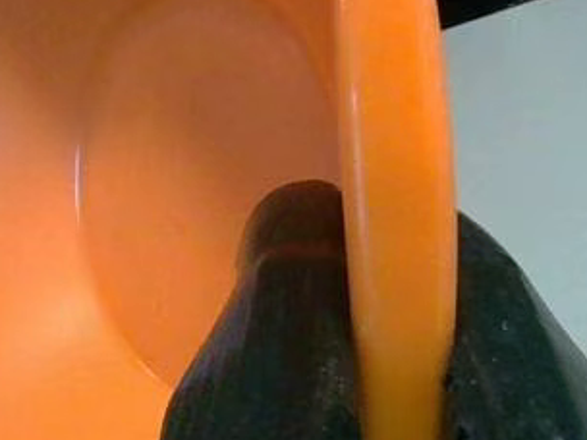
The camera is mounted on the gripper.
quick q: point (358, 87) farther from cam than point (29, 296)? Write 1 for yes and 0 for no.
0
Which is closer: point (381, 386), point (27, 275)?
point (381, 386)
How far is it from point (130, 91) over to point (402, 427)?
13.5 centimetres
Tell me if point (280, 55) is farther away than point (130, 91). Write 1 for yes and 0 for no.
0
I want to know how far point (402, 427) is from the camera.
6.2 centimetres
